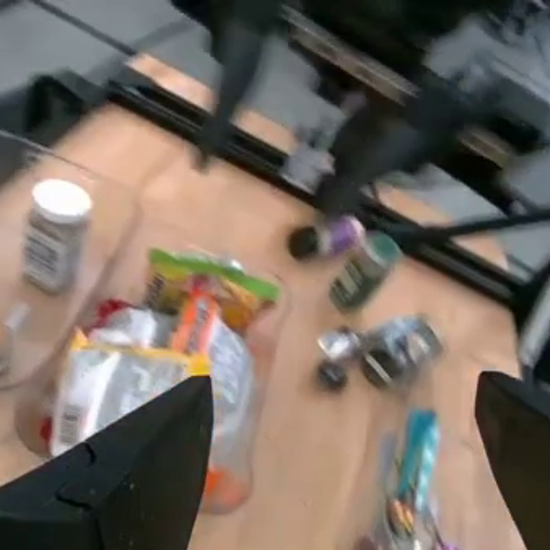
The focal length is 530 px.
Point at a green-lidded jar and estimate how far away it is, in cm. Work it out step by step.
Pixel: (373, 261)
Edges: (337, 308), (389, 238)
Size in the image = √((389 - 337)² + (308 - 238)²) = 87 px
Physical size ≈ 11.3 cm
Distance from the camera = focal length · physical size / size in the image = 530 · 11.3 / 87 = 68.8 cm
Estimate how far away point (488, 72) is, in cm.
20.9
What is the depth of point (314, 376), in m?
0.598
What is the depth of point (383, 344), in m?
0.613
